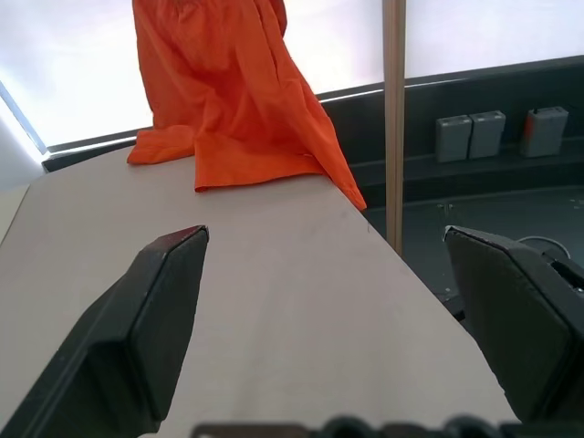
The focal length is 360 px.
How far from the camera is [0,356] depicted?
29.8 cm

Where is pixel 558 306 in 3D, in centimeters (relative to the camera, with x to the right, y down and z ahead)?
(4.7, 1.5, 6.2)

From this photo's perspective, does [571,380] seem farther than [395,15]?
No

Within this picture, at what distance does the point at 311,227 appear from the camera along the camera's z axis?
13.91 inches

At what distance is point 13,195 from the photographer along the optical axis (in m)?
0.55

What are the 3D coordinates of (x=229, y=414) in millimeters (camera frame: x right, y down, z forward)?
(-38, 119, 219)

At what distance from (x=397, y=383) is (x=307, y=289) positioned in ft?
0.33

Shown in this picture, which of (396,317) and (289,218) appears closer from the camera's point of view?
(396,317)

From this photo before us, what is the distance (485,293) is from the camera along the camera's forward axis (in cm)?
8.3

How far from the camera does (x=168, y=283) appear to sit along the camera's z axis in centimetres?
7.2

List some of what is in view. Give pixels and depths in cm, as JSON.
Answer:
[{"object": "wooden post", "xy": [392, 119], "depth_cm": 69.6}]

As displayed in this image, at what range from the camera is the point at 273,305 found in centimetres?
28.5

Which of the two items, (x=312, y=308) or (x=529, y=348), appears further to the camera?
(x=312, y=308)

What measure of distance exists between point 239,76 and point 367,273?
1.030 feet

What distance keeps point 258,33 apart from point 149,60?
0.684ft

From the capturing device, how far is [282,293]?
0.962ft

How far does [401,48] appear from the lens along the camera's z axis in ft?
2.00

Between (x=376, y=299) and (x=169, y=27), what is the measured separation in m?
0.43
